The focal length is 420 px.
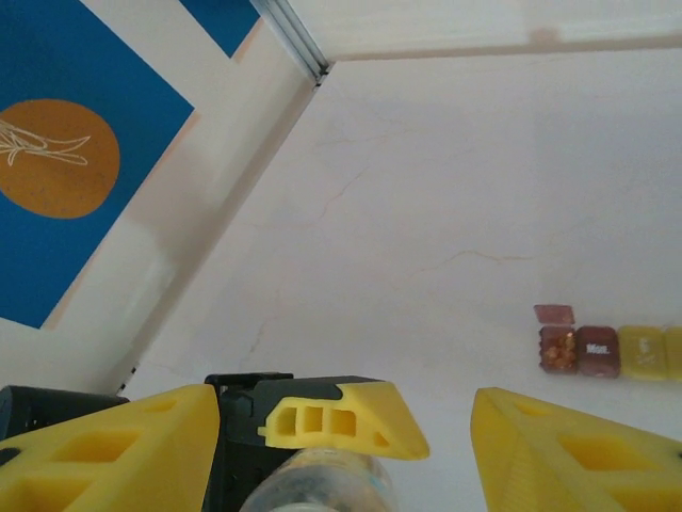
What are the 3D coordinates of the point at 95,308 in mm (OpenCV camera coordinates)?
(-385, 83, 657)

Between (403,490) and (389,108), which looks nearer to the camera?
(403,490)

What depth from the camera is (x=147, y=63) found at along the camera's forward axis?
2.031 feet

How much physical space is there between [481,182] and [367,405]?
0.394 meters

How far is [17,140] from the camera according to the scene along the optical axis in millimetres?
533

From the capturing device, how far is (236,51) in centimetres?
71.6

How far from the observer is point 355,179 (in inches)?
23.73

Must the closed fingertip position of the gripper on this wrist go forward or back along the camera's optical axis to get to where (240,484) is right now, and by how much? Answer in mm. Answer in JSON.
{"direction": "forward", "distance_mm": 84}

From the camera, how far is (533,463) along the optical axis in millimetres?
66

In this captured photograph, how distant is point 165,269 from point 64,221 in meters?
0.176

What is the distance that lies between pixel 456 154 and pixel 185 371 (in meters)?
0.478

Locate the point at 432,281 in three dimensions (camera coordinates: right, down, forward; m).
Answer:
(0.103, 0.028, 0.464)

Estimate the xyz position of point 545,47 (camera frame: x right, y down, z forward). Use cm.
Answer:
(27.0, -27.2, 54.2)

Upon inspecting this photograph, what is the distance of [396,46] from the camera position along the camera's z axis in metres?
0.683

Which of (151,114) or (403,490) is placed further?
(151,114)

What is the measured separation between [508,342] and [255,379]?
0.278 meters

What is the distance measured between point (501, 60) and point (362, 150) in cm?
22.3

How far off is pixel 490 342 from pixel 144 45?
2.036ft

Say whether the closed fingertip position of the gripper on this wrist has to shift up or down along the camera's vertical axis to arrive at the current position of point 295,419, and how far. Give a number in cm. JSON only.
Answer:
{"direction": "down", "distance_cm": 3.4}

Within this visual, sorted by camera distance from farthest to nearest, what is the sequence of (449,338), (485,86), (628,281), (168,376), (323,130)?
(323,130)
(168,376)
(485,86)
(449,338)
(628,281)

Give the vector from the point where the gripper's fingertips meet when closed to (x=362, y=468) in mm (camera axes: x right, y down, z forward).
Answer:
(7, 44, 58)

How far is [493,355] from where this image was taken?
39.4 centimetres

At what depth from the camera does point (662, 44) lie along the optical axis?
1.523 ft

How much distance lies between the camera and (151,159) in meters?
0.661

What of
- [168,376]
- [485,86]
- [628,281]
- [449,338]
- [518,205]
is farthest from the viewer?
[168,376]

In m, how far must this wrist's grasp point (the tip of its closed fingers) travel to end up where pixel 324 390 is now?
0.074
